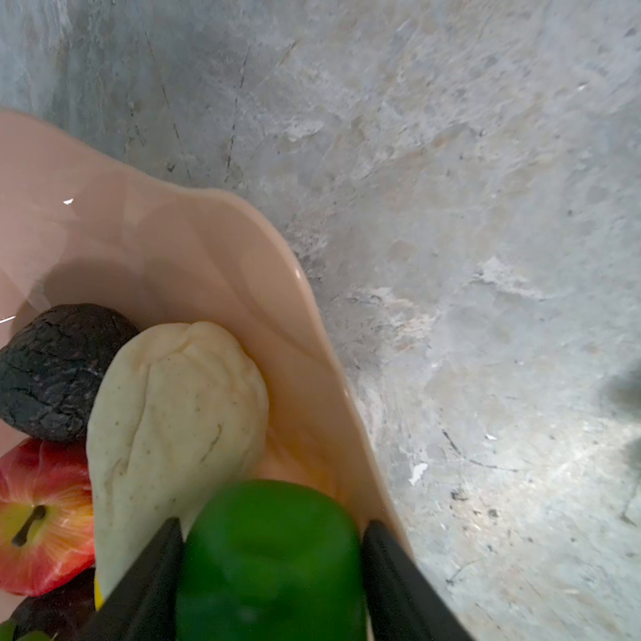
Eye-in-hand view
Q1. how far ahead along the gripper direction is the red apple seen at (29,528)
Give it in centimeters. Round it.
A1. 4

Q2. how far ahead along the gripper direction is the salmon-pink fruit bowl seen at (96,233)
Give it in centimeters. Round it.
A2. 9

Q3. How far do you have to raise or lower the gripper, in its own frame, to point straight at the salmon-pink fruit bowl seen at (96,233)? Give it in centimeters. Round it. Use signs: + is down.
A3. -5

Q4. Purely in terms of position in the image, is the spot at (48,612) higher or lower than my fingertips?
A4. lower

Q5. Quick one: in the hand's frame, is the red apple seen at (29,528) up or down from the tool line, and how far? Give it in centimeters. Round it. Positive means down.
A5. +5

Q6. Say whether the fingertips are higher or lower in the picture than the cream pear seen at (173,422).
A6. lower

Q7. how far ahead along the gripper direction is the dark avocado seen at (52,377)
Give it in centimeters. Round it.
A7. 5

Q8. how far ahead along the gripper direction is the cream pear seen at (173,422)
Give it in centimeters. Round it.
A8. 3

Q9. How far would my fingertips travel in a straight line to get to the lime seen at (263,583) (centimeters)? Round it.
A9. 2

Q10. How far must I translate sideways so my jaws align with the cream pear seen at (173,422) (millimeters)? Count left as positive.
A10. +28

